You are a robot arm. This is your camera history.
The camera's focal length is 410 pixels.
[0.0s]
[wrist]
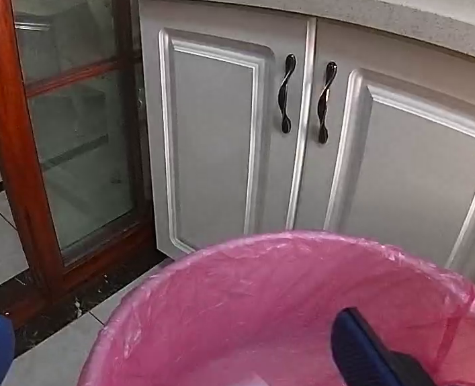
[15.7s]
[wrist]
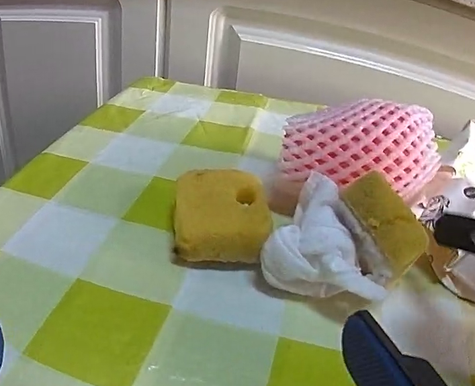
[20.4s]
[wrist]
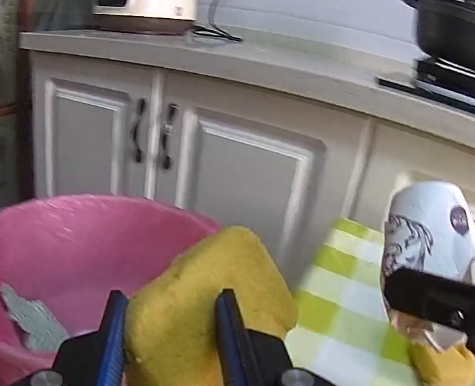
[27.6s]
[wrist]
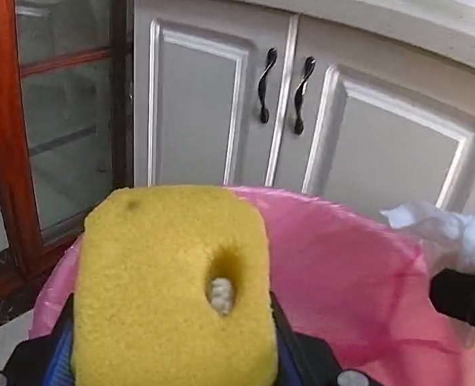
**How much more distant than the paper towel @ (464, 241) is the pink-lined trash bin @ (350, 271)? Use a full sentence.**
The camera's distance to the pink-lined trash bin @ (350, 271) is greater than its distance to the paper towel @ (464, 241) by 6.1 in.

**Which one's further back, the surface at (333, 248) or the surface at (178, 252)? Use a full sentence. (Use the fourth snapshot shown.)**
Seen from the camera, of the surface at (333, 248) and the surface at (178, 252) the further one is the surface at (333, 248).

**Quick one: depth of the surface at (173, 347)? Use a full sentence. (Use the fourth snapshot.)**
The surface at (173, 347) lies at roughly 3.8 in from the camera.

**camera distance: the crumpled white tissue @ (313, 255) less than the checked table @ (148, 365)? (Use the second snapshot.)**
no

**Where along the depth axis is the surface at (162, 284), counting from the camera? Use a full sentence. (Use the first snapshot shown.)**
Along the camera's viewing axis, the surface at (162, 284) is 9.1 in out.

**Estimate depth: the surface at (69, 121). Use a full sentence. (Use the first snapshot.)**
The surface at (69, 121) lies at roughly 36.4 in from the camera.

